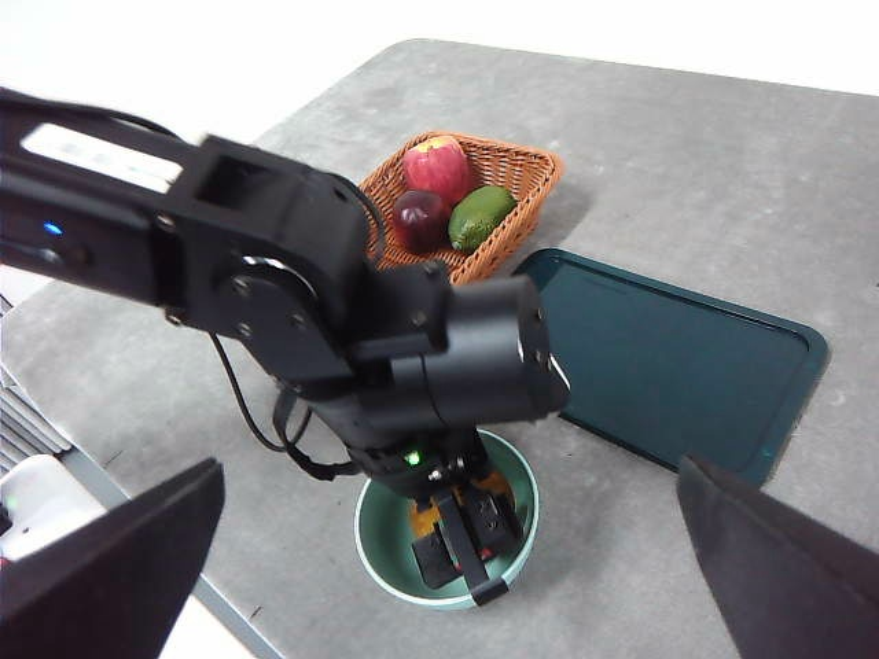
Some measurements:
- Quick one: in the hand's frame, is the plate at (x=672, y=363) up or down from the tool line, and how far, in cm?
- 13.2 centimeters down.
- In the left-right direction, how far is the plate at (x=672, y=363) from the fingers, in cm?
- 17.6 centimeters right.
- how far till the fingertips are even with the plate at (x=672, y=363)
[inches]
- 13.6 inches.
